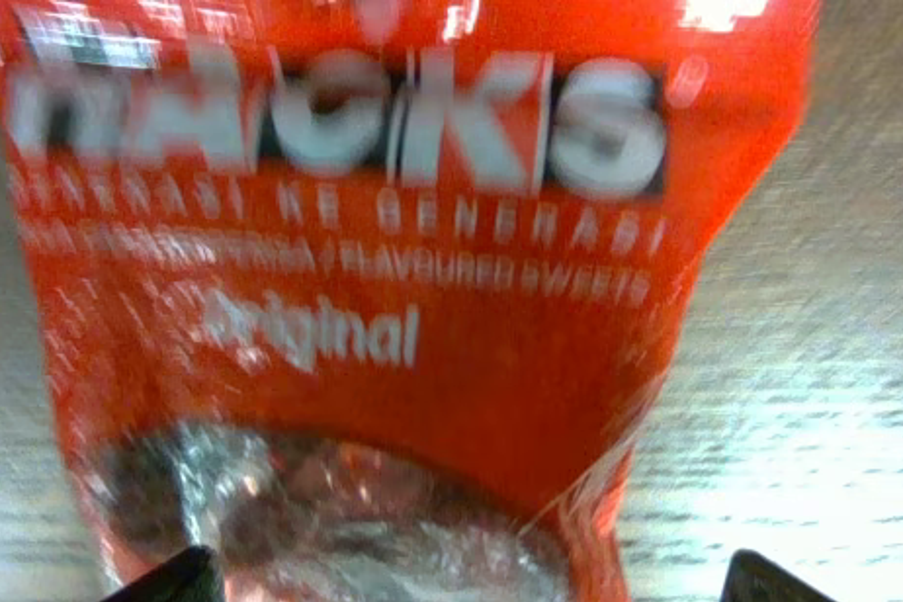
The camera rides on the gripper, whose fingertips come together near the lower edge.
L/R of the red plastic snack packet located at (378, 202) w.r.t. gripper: left
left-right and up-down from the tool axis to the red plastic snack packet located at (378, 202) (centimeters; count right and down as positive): [-1.3, -5.2]
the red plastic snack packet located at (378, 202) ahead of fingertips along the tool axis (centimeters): 2.2
